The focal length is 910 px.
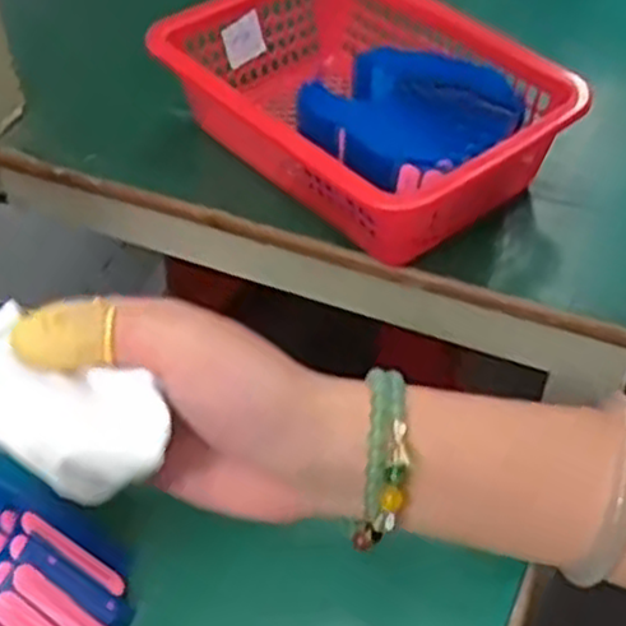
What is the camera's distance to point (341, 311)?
0.528 m

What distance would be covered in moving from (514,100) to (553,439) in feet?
0.740

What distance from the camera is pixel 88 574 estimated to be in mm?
348

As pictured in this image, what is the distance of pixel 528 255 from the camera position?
1.703ft

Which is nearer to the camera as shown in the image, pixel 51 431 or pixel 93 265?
pixel 51 431

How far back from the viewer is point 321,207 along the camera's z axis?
50.0 cm

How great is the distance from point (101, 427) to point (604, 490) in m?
0.179

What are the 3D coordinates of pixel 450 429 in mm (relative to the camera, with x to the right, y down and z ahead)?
(50, 42, 325)

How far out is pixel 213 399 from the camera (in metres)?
0.309

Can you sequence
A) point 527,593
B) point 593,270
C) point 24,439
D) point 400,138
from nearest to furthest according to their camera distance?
point 24,439 < point 527,593 < point 400,138 < point 593,270

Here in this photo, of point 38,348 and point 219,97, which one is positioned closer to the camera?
point 38,348

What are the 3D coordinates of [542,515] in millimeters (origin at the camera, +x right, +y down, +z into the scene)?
(83, 73, 324)

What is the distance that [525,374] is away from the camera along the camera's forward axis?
19.58 inches

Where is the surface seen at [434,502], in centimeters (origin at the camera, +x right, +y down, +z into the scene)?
(4.3, 6.8, 32.0)

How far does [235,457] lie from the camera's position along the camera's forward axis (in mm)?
318

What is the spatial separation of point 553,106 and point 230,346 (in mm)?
269

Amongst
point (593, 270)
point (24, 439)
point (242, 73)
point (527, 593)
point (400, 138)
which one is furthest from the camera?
point (242, 73)

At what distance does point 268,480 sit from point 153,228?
0.901ft

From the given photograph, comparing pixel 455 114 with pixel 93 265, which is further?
pixel 93 265

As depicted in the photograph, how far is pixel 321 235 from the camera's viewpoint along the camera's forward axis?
0.494 metres

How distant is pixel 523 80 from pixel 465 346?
0.488 feet

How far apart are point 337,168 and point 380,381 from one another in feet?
0.493

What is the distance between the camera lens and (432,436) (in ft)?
1.051
